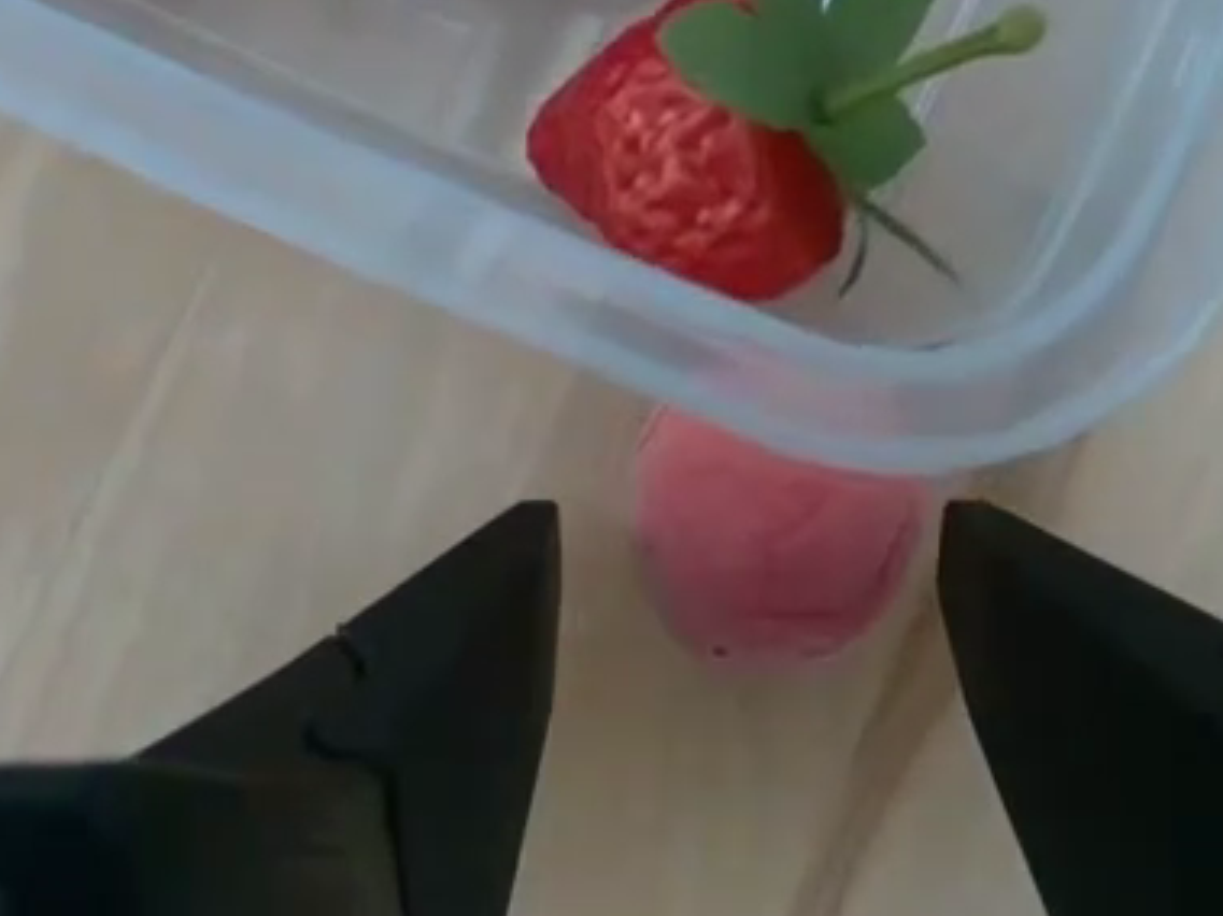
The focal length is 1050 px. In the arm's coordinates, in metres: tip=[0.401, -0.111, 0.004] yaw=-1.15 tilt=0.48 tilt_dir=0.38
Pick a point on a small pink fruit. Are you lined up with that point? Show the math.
Small pink fruit: pixel (769, 543)
Going straight down, the gripper lands at: (759, 557)
Offset right in the image ~ -0.001 m
Offset up in the image ~ 0.001 m
Image right, in the arm's axes = (cos(yaw), sin(yaw)) = (cos(-1.15), sin(-1.15)) = (0.408, -0.913)
Image up, in the arm's axes = (-sin(yaw), cos(yaw)) = (0.913, 0.408)
Move = offset right * image right + offset up * image up = -0.001 * (0.408, -0.913) + 0.001 * (0.913, 0.408) = (0.001, 0.001) m
New position = tip + move = (0.401, -0.111) + (0.001, 0.001) = (0.402, -0.110) m
Distance to move = sqrt(0.001**2 + 0.001**2) = 0.001 m
Lined up (within 0.02 m)? 0.001 < 0.02, so yes
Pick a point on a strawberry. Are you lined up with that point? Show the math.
Strawberry: pixel (698, 146)
Going straight down, the gripper lands at: (759, 557)
Offset right in the image ~ -0.007 m
Offset up in the image ~ 0.037 m
Image right, in the arm's axes = (cos(yaw), sin(yaw)) = (cos(-1.15), sin(-1.15)) = (0.408, -0.913)
Image up, in the arm's axes = (-sin(yaw), cos(yaw)) = (0.913, 0.408)
Move = offset right * image right + offset up * image up = -0.007 * (0.408, -0.913) + 0.037 * (0.913, 0.408) = (0.031, 0.021) m
New position = tip + move = (0.401, -0.111) + (0.031, 0.021) = (0.432, -0.090) m
Distance to move = sqrt(0.031**2 + 0.021**2) = 0.037 m
Lined up (within 0.02 m)? 0.037 >= 0.02, so no
